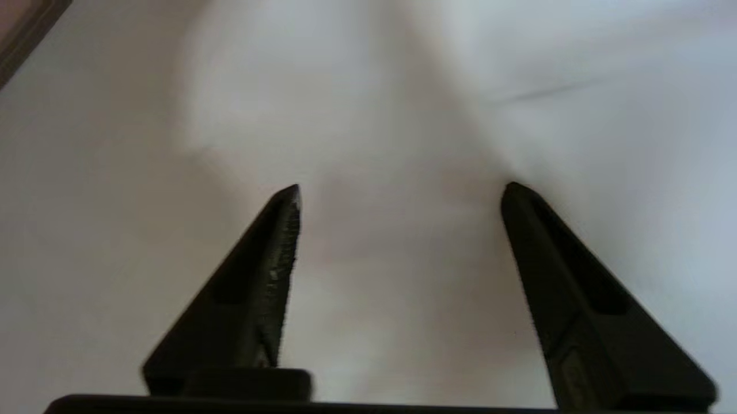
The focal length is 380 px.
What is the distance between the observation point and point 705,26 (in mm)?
128
